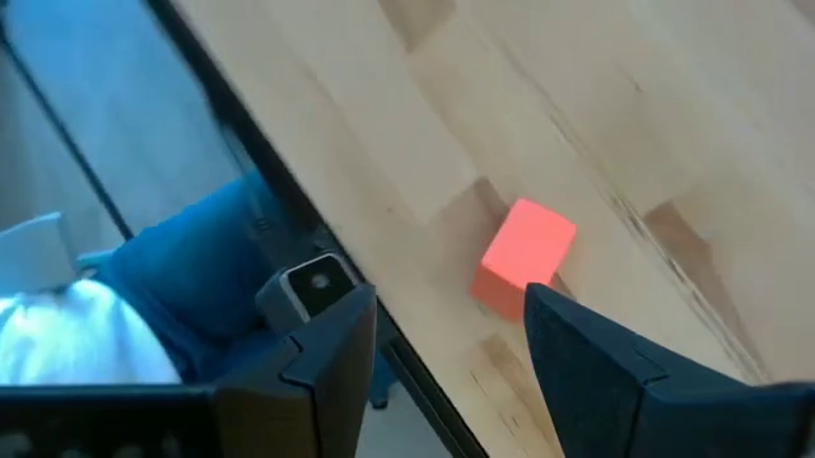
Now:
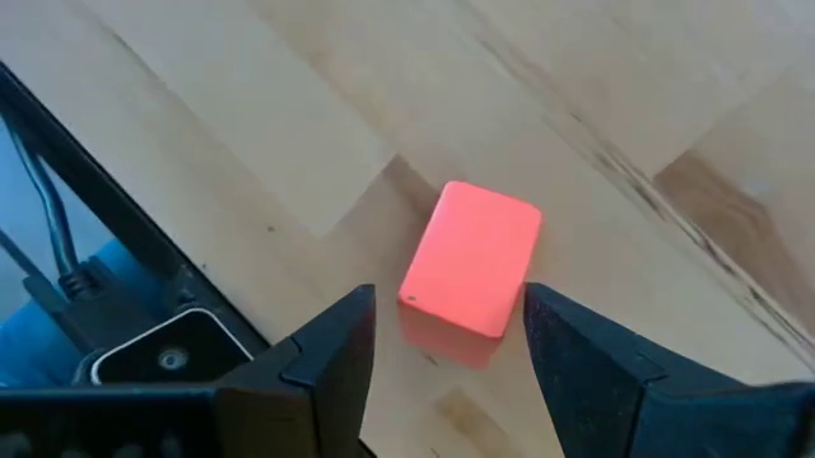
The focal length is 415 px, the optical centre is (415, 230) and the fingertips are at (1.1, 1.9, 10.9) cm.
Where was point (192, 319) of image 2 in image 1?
[328, 261]
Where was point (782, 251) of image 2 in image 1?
[715, 272]
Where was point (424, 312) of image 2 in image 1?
[497, 276]
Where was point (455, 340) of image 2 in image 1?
[503, 296]
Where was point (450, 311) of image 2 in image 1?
[512, 278]
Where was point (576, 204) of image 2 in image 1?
[593, 224]
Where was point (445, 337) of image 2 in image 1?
[497, 294]
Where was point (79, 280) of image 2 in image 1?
[266, 223]
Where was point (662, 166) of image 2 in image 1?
[650, 208]
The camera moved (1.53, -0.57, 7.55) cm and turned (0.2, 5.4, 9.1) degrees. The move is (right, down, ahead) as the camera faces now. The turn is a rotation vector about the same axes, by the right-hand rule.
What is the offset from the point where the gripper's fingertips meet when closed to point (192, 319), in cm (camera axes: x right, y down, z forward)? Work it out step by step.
Match in image 1: (328, 261)
Lens distortion: small
With the camera's turn undone = (328, 261) rotated by (-0.2, -5.4, -9.1) degrees = (293, 280)
Disparity in x = 293 - 192 = 101 px
Pixels from centre = 293 - 415 = -122 px
Depth = (focal length * move right - pixels from centre * move ahead) / disparity = (415 * 1.53 - (-122) * 7.55) / 101 = (634.95 - (-921.1)) / 101 = 1556.05 / 101 = 15.4 cm
Right of the camera ≈ -8.4 cm
Down from the camera ≈ 3.4 cm
From the fingertips = (right, down, depth) - fingertips = (-8.4, 3.4, 15.4) - (1.1, 1.9, 10.9) = (-9.5, 1.5, 4.5) cm
If I closed now, would that point be between the fingertips? no
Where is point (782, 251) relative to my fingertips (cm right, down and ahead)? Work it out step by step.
Match in image 1: (715, 272)
Lens distortion: small
With the camera's turn undone = (715, 272) rotated by (-0.2, -5.4, -9.1) degrees = (662, 229)
Disparity in x = 662 - 782 = -120 px
Pixels from centre = 662 - 415 = 247 px
Depth = (focal length * move right - pixels from centre * move ahead) / disparity = (415 * 1.53 - 247 * 7.55) / (-120) = (634.95 - 1864.85) / (-120) = -1229.9 / (-120) = 10.2 cm
Right of the camera = (x - centre x) * depth / focal length = (782 - 415) * 10.2 / 415 = 9.0 cm
Down from the camera = (y - centre y) * depth / focal length = (251 - 230) * 10.2 / 415 = 0.5 cm
From the fingertips = (right, down, depth) - fingertips = (9.0, 0.5, 10.2) - (1.1, 1.9, 10.9) = (7.9, -1.4, -0.7) cm
If I closed now, would that point be between the fingertips? no
